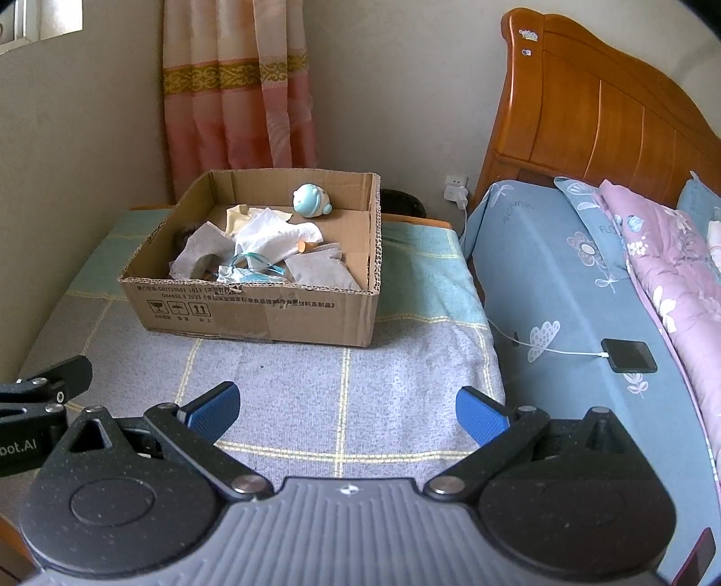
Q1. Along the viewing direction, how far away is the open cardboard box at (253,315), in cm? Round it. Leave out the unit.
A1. 30

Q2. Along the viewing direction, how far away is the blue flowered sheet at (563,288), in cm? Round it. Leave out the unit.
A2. 62

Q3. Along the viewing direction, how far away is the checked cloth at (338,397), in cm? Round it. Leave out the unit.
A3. 30

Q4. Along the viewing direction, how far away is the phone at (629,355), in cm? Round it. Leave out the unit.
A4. 49

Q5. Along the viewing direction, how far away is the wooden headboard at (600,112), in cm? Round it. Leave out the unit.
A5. 75

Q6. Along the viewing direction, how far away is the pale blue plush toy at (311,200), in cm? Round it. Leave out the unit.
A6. 44

